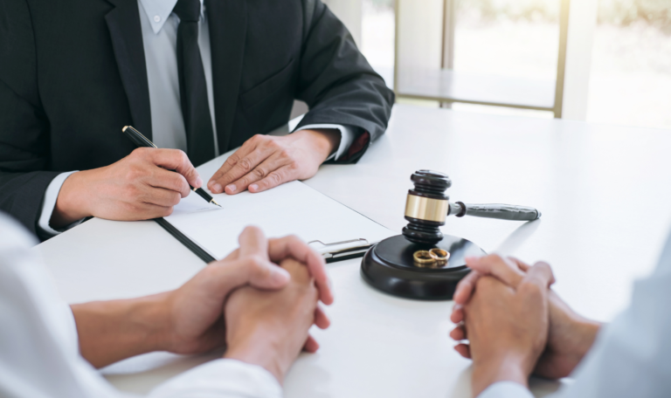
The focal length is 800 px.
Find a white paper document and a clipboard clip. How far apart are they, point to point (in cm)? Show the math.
White paper document: at (272, 217), depth ≈ 82.1 cm
Clipboard clip: at (342, 249), depth ≈ 74.9 cm
Offset in the image plane ≈ 7.7 cm
Depth offset = 82.1 − 74.9 = 7.2 cm
Distance = √(offset in the image plane² + depth offset²) = √(7.7² + 7.2²) = 10.5 cm
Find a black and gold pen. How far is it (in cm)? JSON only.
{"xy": [150, 144], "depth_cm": 90.2}
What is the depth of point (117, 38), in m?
0.986
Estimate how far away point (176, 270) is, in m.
0.727
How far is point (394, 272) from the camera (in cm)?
68.4
